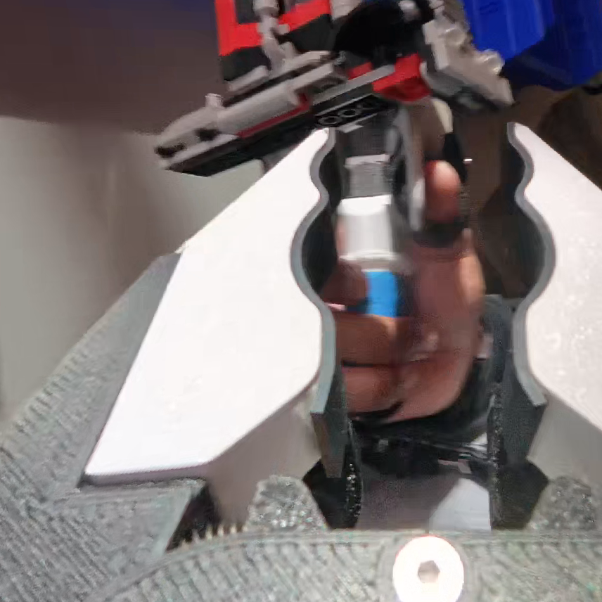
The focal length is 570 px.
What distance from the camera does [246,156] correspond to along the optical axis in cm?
21.0

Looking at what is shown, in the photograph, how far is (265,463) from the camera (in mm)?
74

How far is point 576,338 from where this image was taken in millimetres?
74

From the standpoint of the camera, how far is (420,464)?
33.6 centimetres

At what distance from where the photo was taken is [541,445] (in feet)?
0.238

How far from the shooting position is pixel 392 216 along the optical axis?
0.870 feet

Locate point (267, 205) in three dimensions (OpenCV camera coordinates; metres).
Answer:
(-0.006, -0.018, 0.107)

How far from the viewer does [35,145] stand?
24.2cm

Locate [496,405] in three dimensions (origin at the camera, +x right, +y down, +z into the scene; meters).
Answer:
(0.116, 0.060, 0.332)

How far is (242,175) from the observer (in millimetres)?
311
